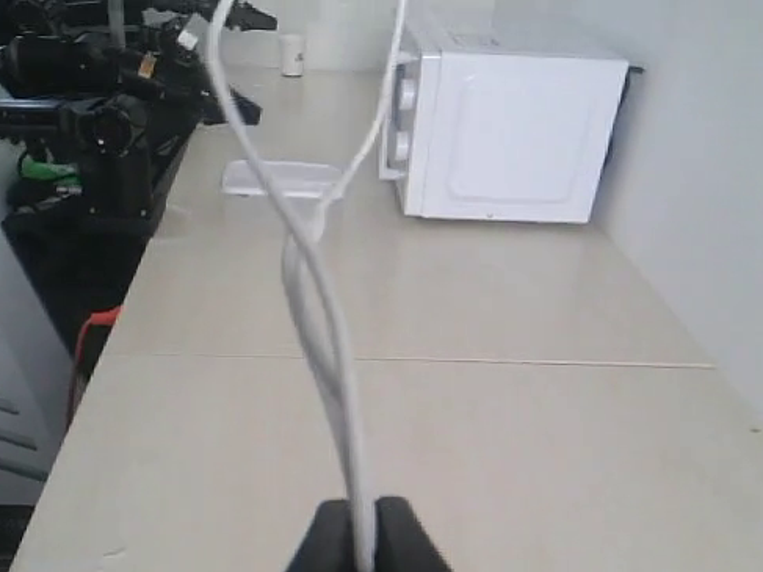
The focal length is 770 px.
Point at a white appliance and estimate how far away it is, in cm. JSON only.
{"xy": [502, 119], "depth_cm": 117.0}
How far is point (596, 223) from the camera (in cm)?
129.2
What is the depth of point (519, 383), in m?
0.874
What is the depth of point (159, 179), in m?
1.242
